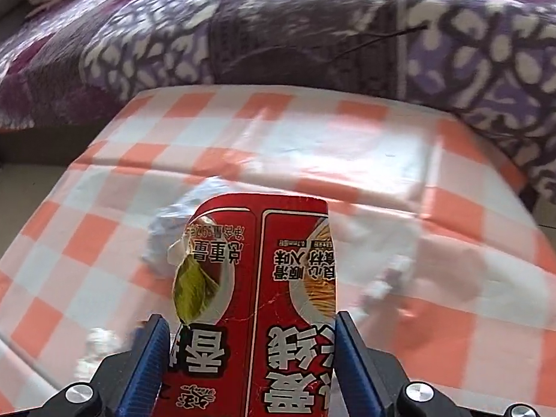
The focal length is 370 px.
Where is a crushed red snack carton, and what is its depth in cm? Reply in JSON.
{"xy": [246, 385], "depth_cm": 9.8}
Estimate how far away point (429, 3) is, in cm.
33.4
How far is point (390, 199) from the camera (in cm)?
29.0
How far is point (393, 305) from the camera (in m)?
0.245
